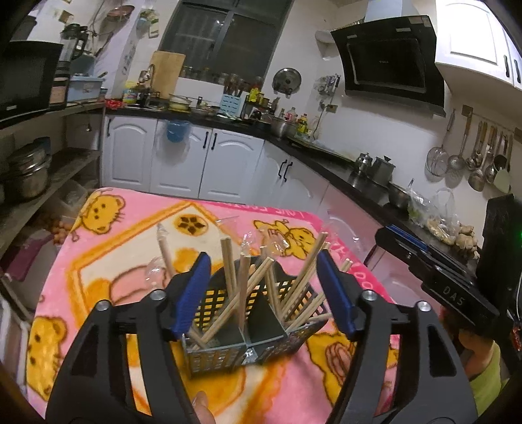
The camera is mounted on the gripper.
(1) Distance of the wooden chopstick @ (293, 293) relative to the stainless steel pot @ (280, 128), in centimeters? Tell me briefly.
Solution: 146.7 centimetres or so.
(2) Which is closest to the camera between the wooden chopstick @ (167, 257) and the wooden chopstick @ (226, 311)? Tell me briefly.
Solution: I'd say the wooden chopstick @ (167, 257).
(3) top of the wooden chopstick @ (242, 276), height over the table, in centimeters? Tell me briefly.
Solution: It reaches 19.1 centimetres.
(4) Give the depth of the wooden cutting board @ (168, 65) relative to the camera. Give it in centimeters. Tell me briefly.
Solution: Looks like 135.5 centimetres.
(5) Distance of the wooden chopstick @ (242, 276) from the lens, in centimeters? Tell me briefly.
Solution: I'd say 17.5 centimetres.
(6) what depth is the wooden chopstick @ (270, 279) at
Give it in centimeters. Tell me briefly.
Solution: Somewhere near 22.4 centimetres.
